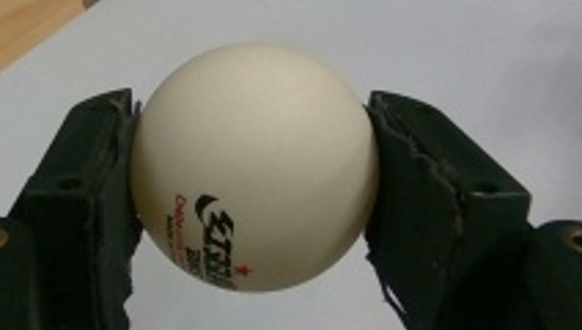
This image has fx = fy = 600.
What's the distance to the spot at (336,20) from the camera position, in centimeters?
45.6 centimeters
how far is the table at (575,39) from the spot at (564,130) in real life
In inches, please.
4.0 inches
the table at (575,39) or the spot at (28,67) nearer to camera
The spot at (28,67)
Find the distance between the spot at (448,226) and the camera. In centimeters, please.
7.9 centimeters
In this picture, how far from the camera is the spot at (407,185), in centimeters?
8.9 centimeters
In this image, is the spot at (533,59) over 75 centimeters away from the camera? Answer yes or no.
No
